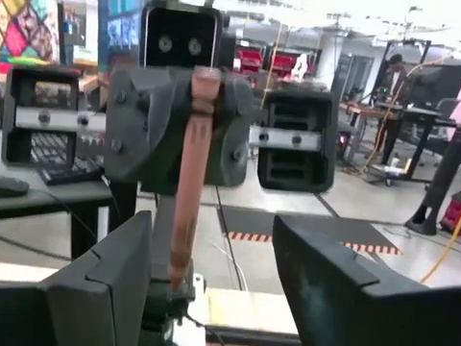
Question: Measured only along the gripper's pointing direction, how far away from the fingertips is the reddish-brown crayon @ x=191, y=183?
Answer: 13 mm

